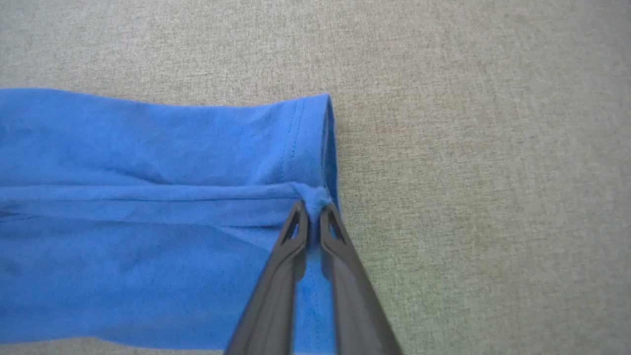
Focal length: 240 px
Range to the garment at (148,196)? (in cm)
12.3 centimeters

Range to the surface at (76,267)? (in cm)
12.2 centimeters

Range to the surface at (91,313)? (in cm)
11.9 centimeters

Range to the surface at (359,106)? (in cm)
14.1 centimeters

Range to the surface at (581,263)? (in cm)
12.4 centimeters

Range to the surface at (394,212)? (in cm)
13.0 centimeters

